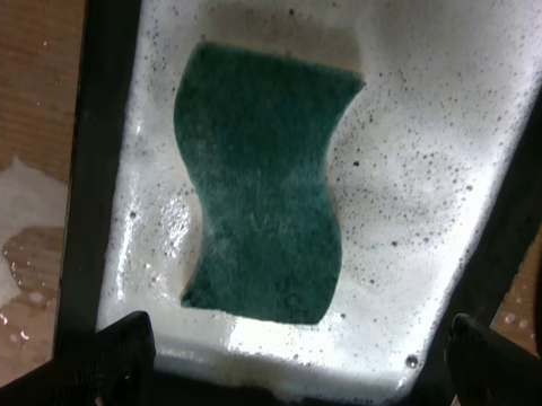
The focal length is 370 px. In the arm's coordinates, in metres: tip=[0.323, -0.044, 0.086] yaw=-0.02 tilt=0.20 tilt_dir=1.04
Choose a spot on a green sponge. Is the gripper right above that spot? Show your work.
Green sponge: at (265, 193)
Where the gripper would land: (282, 223)
Offset right in the image ~ -0.007 m
Offset up in the image ~ 0.015 m
Image right, in the arm's axes = (cos(yaw), sin(yaw)) = (cos(-0.02), sin(-0.02)) = (1.000, -0.020)
Image up, in the arm's axes = (-sin(yaw), cos(yaw)) = (0.020, 1.000)
Move = offset right * image right + offset up * image up = -0.007 * (1.000, -0.020) + 0.015 * (0.020, 1.000) = (-0.007, 0.015) m
New position = tip + move = (0.323, -0.044) + (-0.007, 0.015) = (0.316, -0.029) m
Distance to move = sqrt((-0.007)**2 + 0.015**2) = 0.017 m
Lined up (within 0.02 m)? 0.017 < 0.02, so yes
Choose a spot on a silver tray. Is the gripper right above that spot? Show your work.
Silver tray: at (434, 169)
Where the gripper would land: (282, 223)
Offset right in the image ~ 0.072 m
Offset up in the image ~ 0.026 m
Image right, in the arm's axes = (cos(yaw), sin(yaw)) = (cos(-0.02), sin(-0.02)) = (1.000, -0.020)
Image up, in the arm's axes = (-sin(yaw), cos(yaw)) = (0.020, 1.000)
Move = offset right * image right + offset up * image up = 0.072 * (1.000, -0.020) + 0.026 * (0.020, 1.000) = (0.073, 0.025) m
New position = tip + move = (0.323, -0.044) + (0.073, 0.025) = (0.396, -0.019) m
Distance to move = sqrt(0.073**2 + 0.025**2) = 0.077 m
Lined up (within 0.02 m)? 0.077 >= 0.02, so no
